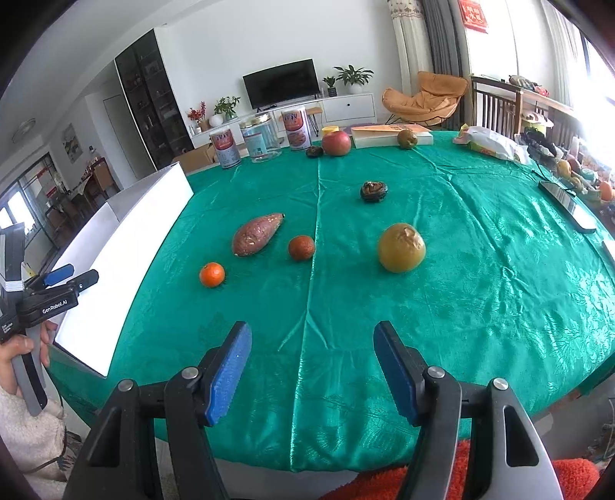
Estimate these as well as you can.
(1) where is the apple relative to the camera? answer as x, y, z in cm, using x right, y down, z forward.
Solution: [5.7, -26.8, 47.7]
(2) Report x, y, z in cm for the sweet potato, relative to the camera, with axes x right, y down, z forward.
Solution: [-6.8, -3.8, 29.8]
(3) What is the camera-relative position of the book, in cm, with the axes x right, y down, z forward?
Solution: [19.4, -32.8, 50.5]
